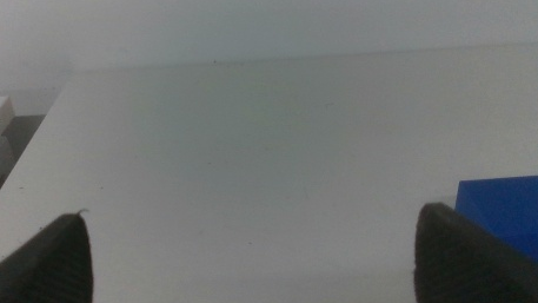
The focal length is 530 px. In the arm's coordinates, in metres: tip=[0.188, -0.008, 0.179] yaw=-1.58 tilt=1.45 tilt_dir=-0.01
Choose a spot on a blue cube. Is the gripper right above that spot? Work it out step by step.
Blue cube: pixel (513, 205)
Spot straight below the gripper: below the image
Error right in the image ≈ 0.147 m
Error up in the image ≈ 0.144 m
Image right, in the arm's axes = (cos(yaw), sin(yaw)) = (cos(-1.58), sin(-1.58)) = (-0.009, -1.000)
Image up, in the arm's axes = (-sin(yaw), cos(yaw)) = (1.000, -0.009)
Move = error right * image right + error up * image up = 0.147 * (-0.009, -1.000) + 0.144 * (1.000, -0.009) = (0.143, -0.148) m
New position = tip + move = (0.188, -0.008) + (0.143, -0.148) = (0.331, -0.156) m
Length of the move = sqrt(0.143^2 + (-0.148)^2) = 0.206 m
Lined up (within 0.02 m)? 0.206 >= 0.02, so no
